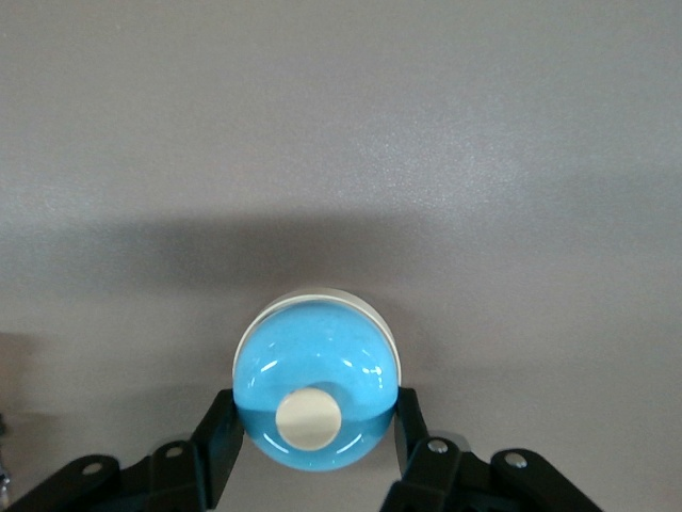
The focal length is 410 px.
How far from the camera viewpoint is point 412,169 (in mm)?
156

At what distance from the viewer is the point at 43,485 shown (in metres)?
0.099

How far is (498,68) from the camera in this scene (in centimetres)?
15.2

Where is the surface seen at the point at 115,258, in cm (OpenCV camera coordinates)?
(-9.0, 0.0, 16.1)

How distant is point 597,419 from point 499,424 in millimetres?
40

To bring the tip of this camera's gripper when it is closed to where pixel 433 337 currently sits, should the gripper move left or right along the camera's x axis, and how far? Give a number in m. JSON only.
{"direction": "right", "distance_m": 0.047}

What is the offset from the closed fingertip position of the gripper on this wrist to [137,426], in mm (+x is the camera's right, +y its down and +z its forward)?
(-74, 10, 5)

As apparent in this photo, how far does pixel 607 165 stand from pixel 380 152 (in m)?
0.087

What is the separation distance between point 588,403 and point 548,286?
2.06 inches

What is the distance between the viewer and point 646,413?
167 millimetres

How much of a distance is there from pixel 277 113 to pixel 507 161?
89mm

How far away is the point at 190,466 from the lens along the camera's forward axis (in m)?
0.106

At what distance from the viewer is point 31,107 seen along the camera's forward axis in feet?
0.508

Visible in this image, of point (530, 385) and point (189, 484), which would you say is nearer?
point (189, 484)

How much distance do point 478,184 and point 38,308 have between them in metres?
0.181

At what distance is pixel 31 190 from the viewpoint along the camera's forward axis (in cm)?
15.8

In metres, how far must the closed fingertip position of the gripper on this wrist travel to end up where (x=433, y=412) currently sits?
0.048

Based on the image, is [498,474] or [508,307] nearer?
[498,474]

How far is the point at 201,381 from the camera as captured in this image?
0.547 ft

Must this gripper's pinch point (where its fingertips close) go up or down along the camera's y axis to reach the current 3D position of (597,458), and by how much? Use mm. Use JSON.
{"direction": "down", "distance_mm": 23}

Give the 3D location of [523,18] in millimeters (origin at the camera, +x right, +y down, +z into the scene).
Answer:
(66, -88, 150)

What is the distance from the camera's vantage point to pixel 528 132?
155mm

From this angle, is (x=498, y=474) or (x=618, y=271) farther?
(x=618, y=271)

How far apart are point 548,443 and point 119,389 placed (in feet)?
0.582

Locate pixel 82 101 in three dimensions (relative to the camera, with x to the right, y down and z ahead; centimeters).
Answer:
(-9.9, -5.9, 15.4)
